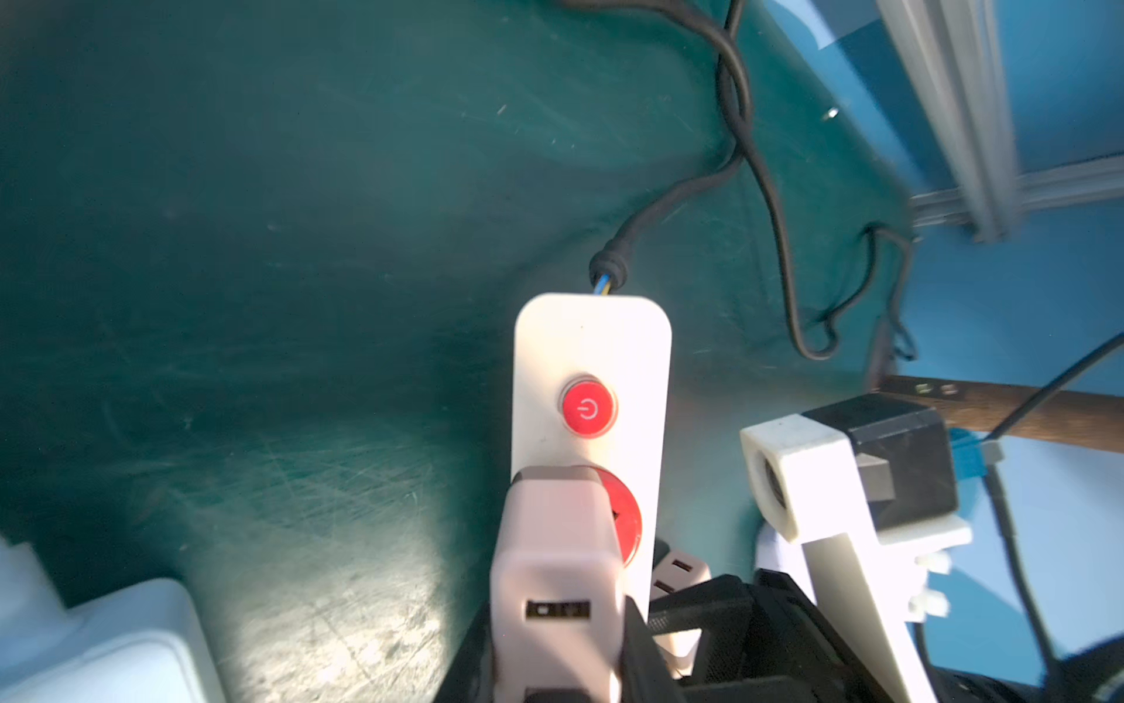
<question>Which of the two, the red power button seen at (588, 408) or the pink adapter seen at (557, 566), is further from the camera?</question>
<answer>The red power button</answer>
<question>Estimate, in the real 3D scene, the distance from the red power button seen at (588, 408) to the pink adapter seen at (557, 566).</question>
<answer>Approximately 4.2 centimeters</answer>
